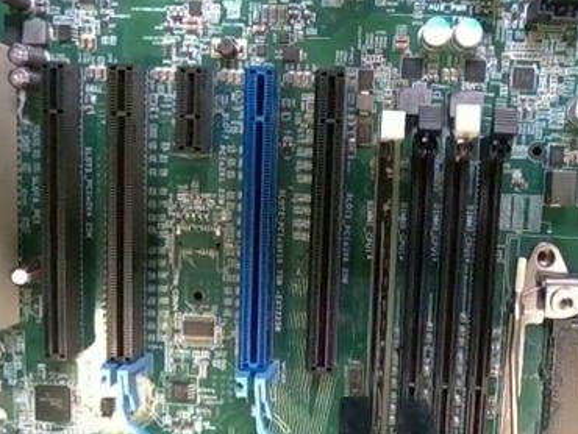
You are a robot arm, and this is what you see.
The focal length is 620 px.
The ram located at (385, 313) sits 18.6 cm from the camera.
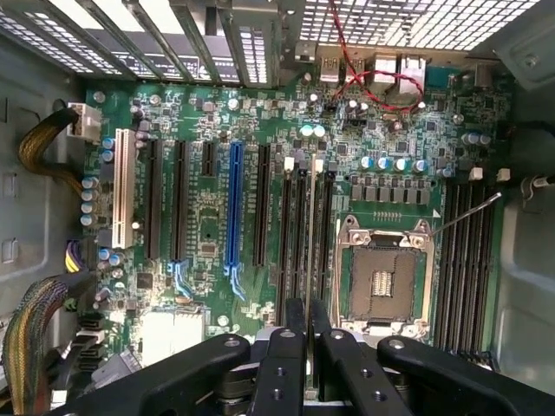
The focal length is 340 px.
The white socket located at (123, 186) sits 23.7 cm from the camera.
